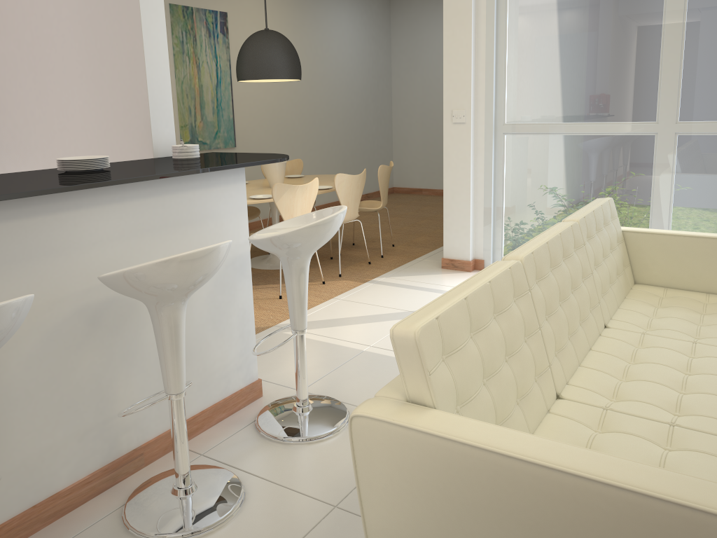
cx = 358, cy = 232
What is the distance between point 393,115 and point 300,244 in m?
8.01

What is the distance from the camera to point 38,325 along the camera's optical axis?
2.15 m

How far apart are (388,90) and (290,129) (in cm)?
264

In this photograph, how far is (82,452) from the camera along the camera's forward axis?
2339mm

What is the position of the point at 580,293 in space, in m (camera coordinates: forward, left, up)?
(2.56, -0.92, -0.25)

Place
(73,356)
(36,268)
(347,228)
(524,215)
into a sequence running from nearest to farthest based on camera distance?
(36,268) < (73,356) < (524,215) < (347,228)

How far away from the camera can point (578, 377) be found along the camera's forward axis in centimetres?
227

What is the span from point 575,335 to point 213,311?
158 cm

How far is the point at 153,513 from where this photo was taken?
87.2 inches

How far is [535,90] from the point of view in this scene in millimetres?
5013

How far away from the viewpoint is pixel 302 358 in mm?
2853

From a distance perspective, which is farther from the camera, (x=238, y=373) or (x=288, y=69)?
(x=288, y=69)

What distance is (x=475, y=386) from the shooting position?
1648mm

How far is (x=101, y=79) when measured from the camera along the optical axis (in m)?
3.38

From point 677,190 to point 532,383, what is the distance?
3282mm

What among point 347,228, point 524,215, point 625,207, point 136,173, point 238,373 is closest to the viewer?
point 136,173

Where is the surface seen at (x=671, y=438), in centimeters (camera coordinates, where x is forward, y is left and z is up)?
(188, -95, -62)

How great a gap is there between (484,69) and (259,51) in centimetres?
194

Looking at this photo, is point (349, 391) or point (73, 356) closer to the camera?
point (73, 356)

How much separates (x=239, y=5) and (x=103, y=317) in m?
5.62

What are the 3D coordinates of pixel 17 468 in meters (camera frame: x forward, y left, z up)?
(2.13, 1.17, -0.81)

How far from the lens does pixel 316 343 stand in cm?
388

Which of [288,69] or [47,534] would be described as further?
[288,69]
